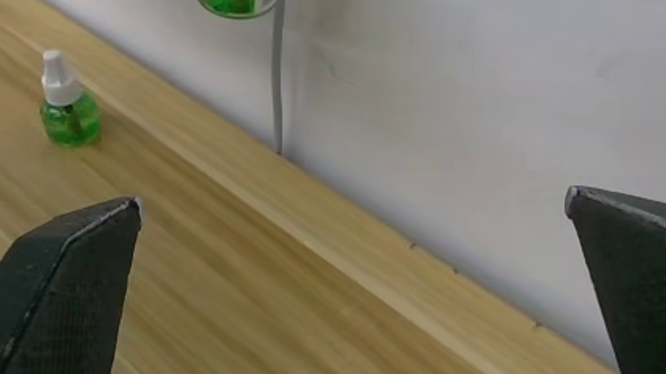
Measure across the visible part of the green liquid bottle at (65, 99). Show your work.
Actual span ~ 3.8 cm
Edges: (45, 99), (92, 99)
Span in pixels = 92 - 45 = 47 px
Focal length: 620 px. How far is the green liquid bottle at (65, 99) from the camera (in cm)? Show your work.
Distance from the camera = focal length * actual span / span in pixels = 620 * 3.8 / 47 = 50.1 cm
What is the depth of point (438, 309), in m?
0.419
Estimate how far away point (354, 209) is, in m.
0.480
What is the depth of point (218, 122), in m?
0.550
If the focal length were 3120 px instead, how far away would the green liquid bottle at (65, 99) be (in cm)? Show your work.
Distance from the camera = focal length * actual span / span in pixels = 3120 * 3.8 / 47 = 252.3 cm
